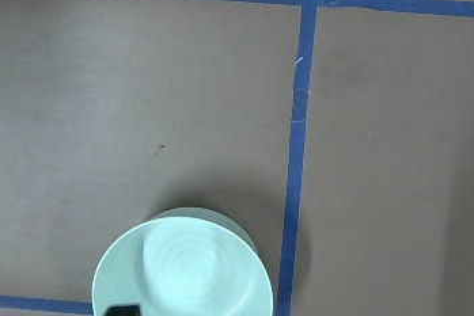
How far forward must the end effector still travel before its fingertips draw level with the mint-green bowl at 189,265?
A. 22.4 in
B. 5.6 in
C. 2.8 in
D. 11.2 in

D.

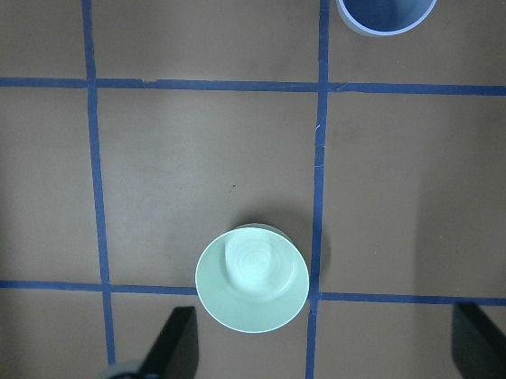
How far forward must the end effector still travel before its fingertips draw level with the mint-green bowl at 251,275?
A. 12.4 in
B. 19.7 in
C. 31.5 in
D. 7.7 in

A.

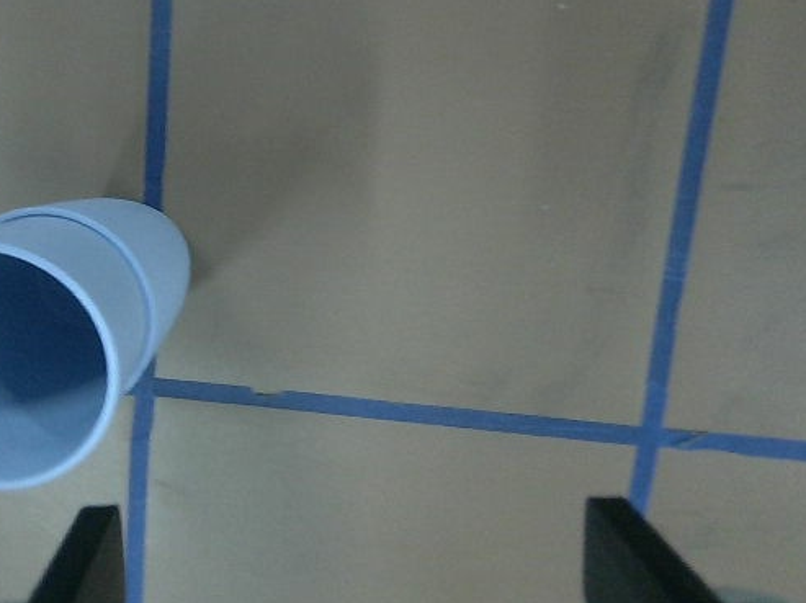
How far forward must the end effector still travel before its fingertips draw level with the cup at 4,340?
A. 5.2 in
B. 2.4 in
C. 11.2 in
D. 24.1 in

A.

